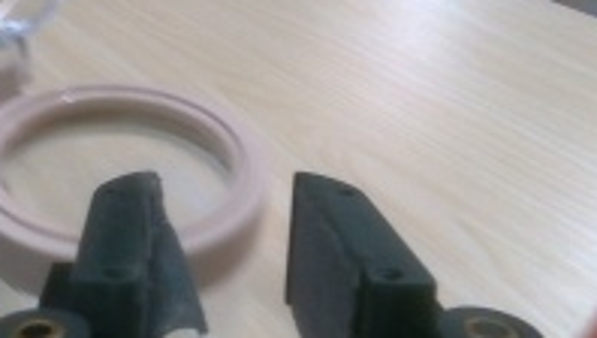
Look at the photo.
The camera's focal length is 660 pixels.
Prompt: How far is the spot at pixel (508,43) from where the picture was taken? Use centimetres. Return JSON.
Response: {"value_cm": 52.3}

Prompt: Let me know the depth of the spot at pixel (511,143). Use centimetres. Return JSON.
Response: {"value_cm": 40.0}

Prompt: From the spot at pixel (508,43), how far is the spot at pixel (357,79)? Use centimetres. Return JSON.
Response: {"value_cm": 15.0}

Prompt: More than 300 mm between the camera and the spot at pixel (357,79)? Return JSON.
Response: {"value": true}

